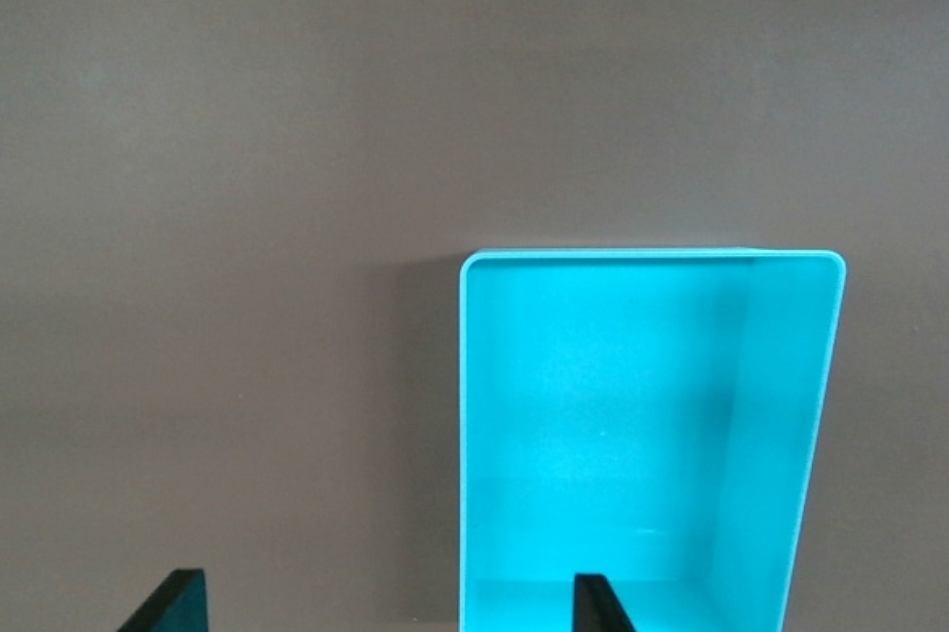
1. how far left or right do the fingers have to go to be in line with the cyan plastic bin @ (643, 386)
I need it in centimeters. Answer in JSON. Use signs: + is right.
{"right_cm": 18.5}
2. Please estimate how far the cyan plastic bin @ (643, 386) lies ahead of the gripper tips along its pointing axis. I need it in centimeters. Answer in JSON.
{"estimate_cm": 35.3}
